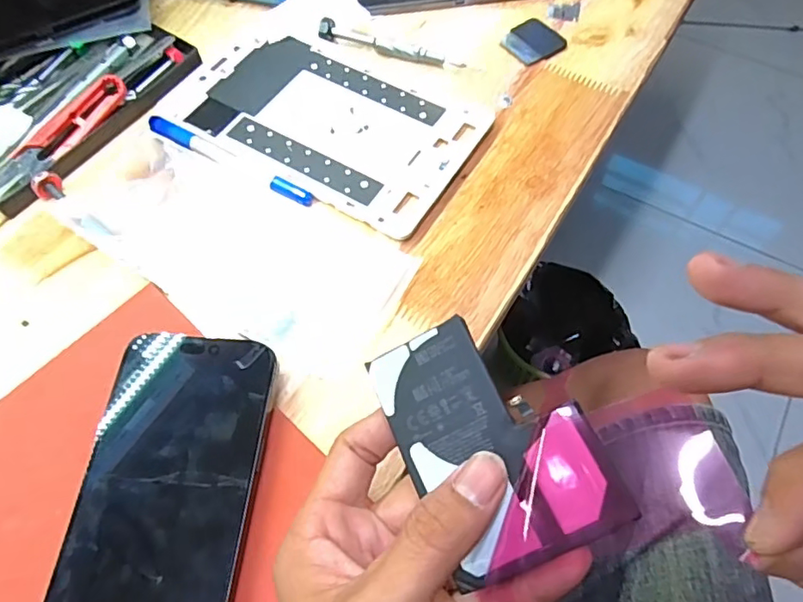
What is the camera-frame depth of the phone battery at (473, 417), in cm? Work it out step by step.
Edges: (436, 326), (552, 559)
Actual size across the view ≈ 9.5 cm
Size in the image = √((552 - 436)² + (559 - 326)²) = 260 px
Focal length ≈ 550 px
Distance from the camera = focal length × actual size / size in the image = 550 × 9.5 / 260 = 20.1 cm
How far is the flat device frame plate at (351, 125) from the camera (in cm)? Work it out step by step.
Edges: (220, 58), (451, 181)
Actual size across the view ≈ 17.9 cm
Size in the image = √((451 - 220)² + (181 - 58)²) = 262 px
Distance from the camera = focal length × actual size / size in the image = 550 × 17.9 / 262 = 37.6 cm
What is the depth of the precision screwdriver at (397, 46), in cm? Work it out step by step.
Edges: (320, 22), (464, 67)
Actual size across the view ≈ 11.1 cm
Size in the image = √((464 - 320)² + (67 - 22)²) = 151 px
Distance from the camera = focal length × actual size / size in the image = 550 × 11.1 / 151 = 40.4 cm
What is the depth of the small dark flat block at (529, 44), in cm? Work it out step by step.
Edges: (514, 27), (551, 57)
Actual size across the view ≈ 3.7 cm
Size in the image = √((551 - 514)² + (57 - 27)²) = 48 px
Distance from the camera = focal length × actual size / size in the image = 550 × 3.7 / 48 = 42.4 cm
